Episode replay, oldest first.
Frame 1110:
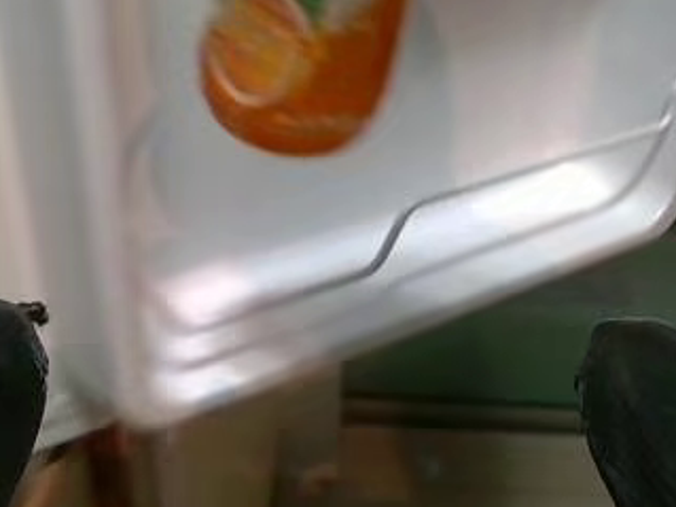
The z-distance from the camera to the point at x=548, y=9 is 0.37 metres.
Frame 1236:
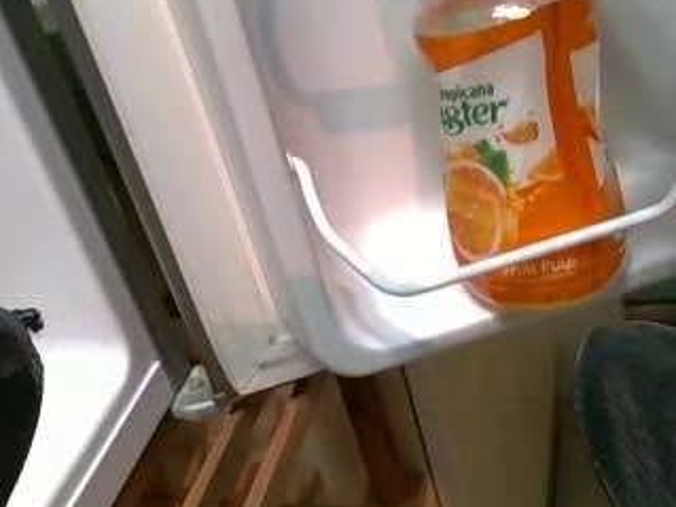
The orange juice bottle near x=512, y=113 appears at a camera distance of 0.27 metres.
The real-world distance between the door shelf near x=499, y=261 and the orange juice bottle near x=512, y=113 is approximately 0.05 metres.
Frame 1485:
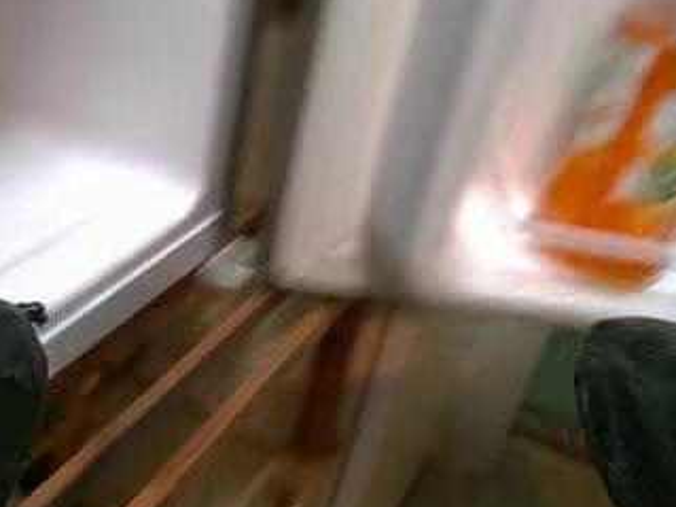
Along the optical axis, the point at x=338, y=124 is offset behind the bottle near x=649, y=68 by 0.06 metres.
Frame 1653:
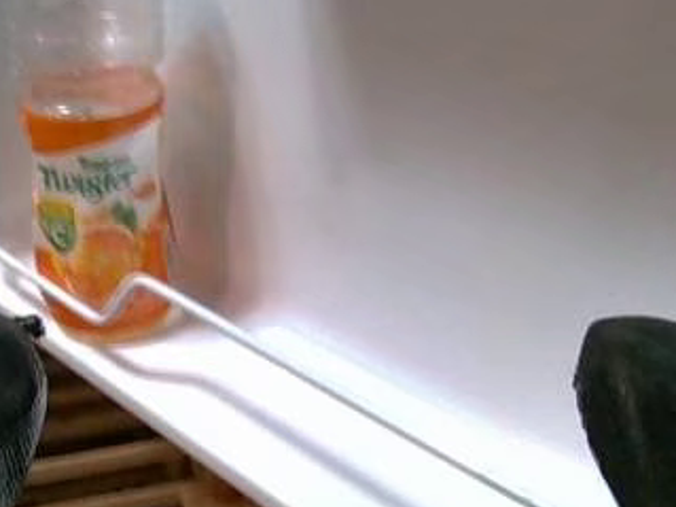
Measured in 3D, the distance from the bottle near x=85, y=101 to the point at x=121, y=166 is 0.03 metres.
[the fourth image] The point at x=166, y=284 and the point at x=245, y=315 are 0.04 metres apart.
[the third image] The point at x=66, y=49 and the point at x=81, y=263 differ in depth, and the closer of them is the point at x=81, y=263.
